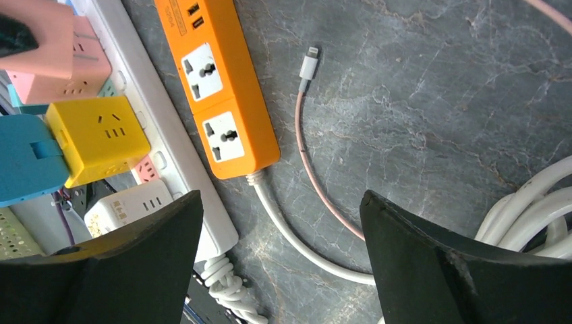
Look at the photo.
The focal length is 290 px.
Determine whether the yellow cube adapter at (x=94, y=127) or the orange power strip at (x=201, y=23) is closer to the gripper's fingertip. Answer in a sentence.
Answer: For the yellow cube adapter at (x=94, y=127) versus the orange power strip at (x=201, y=23), the item nearer the tool tip is the orange power strip.
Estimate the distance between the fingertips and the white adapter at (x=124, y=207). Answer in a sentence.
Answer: Distance from the claw tips to the white adapter at (x=124, y=207) is estimated at 6.2 in.
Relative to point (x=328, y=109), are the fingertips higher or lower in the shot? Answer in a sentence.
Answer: The fingertips are lower in the shot.
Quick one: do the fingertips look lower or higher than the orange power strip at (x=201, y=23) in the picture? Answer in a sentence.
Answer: The fingertips are lower in the picture.
